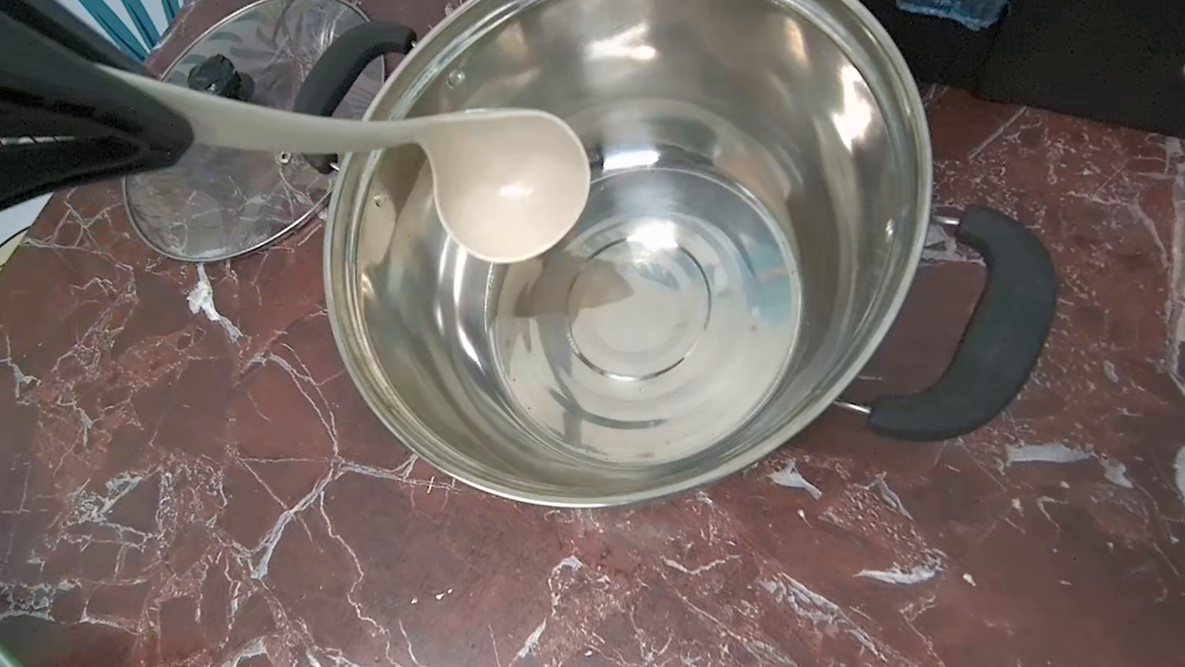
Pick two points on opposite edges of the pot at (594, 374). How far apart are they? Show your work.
Actual span ≈ 25.2 cm
Edges: (381, 418), (876, 21)
Span in pixels = √((876 - 381)² + (418 - 21)²) = 635 px
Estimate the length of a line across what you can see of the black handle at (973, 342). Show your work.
Actual span ≈ 7.5 cm
Edges: (926, 440), (1027, 230)
Span in pixels = √((1027 - 926)² + (440 - 230)²) = 233 px
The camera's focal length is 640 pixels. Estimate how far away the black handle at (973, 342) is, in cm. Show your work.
Depth = focal length · actual span / span in pixels = 640 · 7.5 / 233 = 20.6 cm
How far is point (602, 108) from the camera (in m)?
0.363
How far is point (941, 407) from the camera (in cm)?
20.5
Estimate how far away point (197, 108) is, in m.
0.183
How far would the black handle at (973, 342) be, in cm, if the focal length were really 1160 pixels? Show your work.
Depth = focal length · actual span / span in pixels = 1160 · 7.5 / 233 = 37.3 cm
